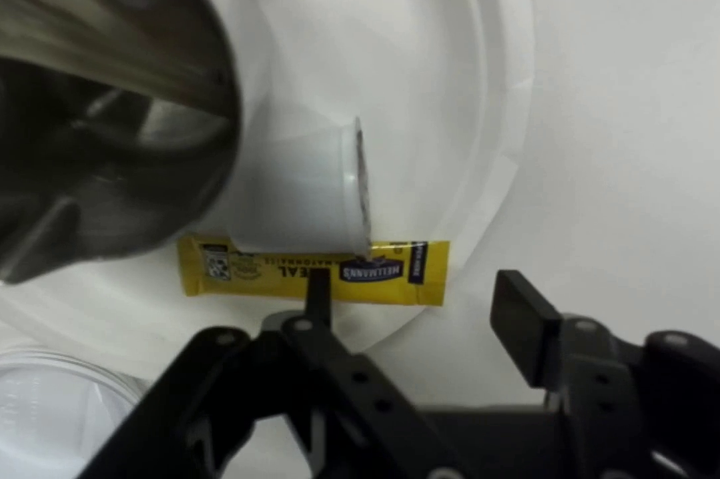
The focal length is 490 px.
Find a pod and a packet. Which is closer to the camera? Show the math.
Pod: pixel (302, 190), depth ≈ 15.3 cm
Packet: pixel (285, 280), depth ≈ 19.9 cm
Compare the depths: 15.3 < 19.9
Closer to the camera: pod
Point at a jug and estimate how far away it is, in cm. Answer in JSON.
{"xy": [66, 160], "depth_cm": 12.9}
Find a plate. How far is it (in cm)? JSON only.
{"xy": [426, 87], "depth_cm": 17.7}
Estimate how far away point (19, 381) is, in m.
0.213
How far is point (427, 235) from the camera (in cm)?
19.7
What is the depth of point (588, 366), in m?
0.100
